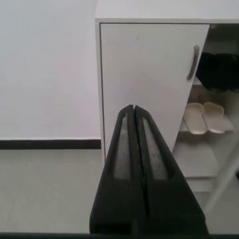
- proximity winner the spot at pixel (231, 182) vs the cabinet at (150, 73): the cabinet at (150, 73)
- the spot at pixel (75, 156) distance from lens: 109.5 centimetres
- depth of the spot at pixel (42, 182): 99.1 centimetres
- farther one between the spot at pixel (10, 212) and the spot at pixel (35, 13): the spot at pixel (10, 212)
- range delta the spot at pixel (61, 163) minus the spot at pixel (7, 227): 21.2 centimetres
